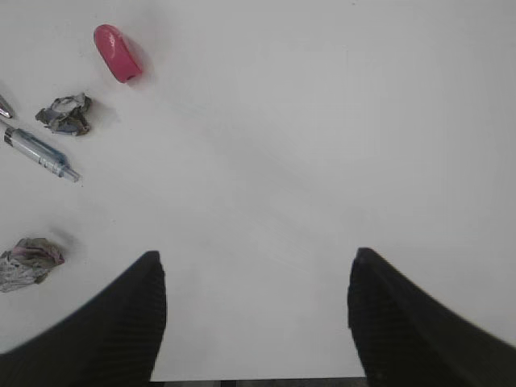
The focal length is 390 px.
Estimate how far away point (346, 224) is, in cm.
32.8
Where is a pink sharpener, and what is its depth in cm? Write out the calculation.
Pixel: (118, 52)
Edges: (103, 60), (127, 46)
Size in the image = sqrt((127 - 103)^2 + (60 - 46)^2) = 28 px
True size ≈ 2.0 cm
Distance from the camera = focal length * true size / size in the image = 390 * 2.0 / 28 = 27.9 cm
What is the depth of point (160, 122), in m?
0.320
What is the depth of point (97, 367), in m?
0.069
